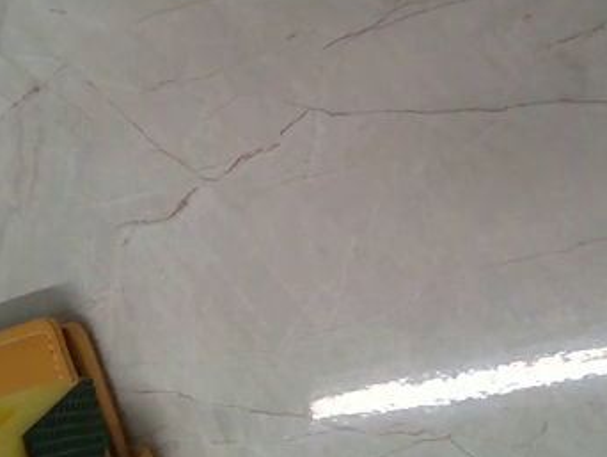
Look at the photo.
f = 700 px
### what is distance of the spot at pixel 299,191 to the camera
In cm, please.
17.1

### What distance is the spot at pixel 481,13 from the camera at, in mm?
140

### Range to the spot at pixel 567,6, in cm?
13.2

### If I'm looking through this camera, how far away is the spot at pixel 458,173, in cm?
15.3

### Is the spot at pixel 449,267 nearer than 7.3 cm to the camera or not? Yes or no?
no

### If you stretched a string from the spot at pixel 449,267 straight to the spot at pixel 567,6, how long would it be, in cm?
6.3

